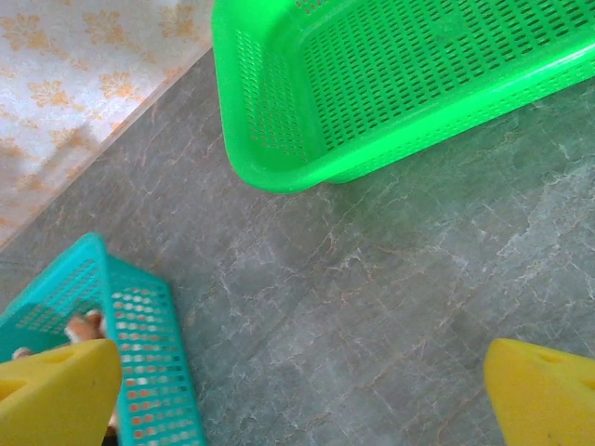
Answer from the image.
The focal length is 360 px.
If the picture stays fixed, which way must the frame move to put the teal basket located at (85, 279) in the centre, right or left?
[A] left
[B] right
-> [A]
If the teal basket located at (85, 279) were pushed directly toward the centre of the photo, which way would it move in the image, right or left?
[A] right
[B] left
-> [A]
